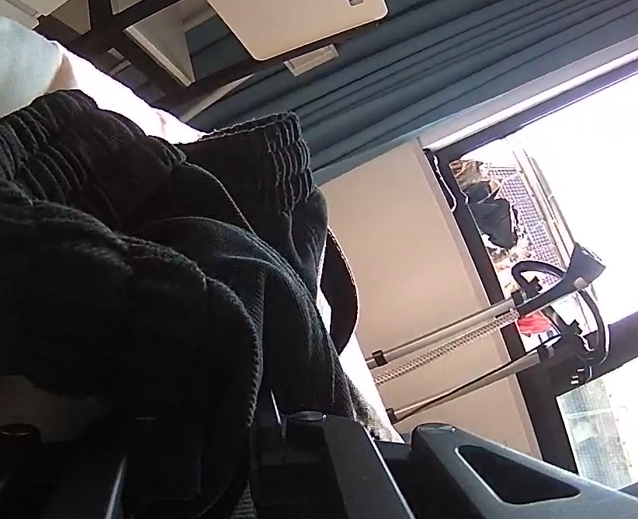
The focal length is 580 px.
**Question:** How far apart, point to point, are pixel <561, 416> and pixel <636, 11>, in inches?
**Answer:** I'd say 52.3 in.

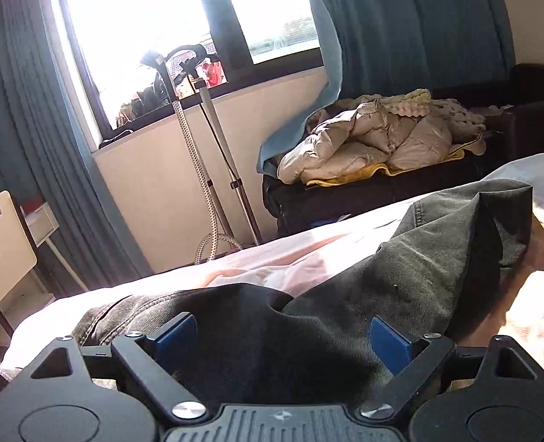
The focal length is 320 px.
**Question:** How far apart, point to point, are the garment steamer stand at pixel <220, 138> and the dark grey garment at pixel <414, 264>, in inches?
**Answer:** I'd say 39.1 in.

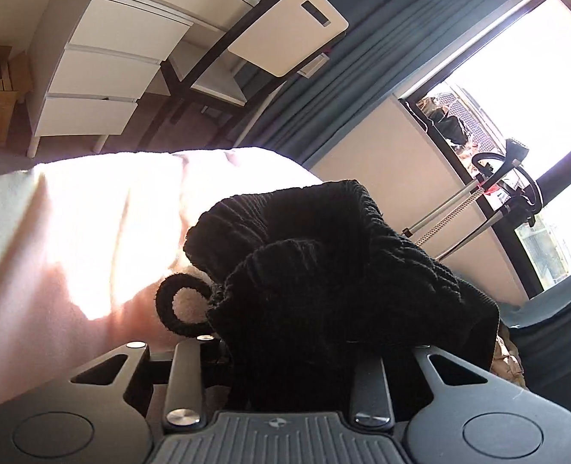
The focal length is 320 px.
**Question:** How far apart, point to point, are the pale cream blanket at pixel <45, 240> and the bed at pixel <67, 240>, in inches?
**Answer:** I'd say 0.6 in.

